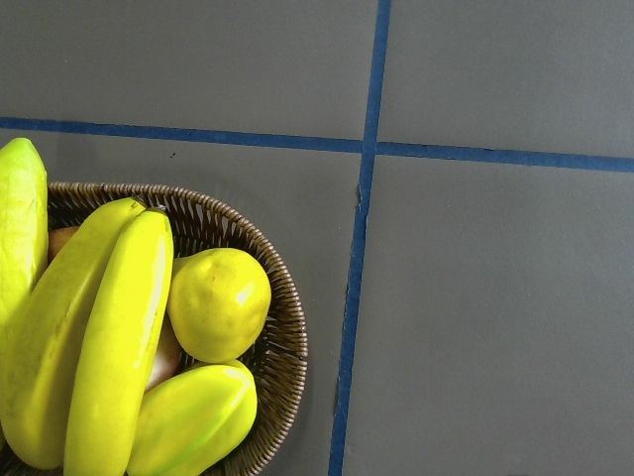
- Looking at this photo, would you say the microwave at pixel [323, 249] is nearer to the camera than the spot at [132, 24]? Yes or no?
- I don't see the microwave anywhere in the frame.
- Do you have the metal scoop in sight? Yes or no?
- no
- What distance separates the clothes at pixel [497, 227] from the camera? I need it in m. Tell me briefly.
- I can't tell, because I don't see any clothes.
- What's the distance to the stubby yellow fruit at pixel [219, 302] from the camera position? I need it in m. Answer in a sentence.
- From where the picture was taken, the stubby yellow fruit at pixel [219, 302] is about 0.281 m away.
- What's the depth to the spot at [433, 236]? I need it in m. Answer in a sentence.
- Seen from the camera, the spot at [433, 236] lies at a depth of 0.343 m.
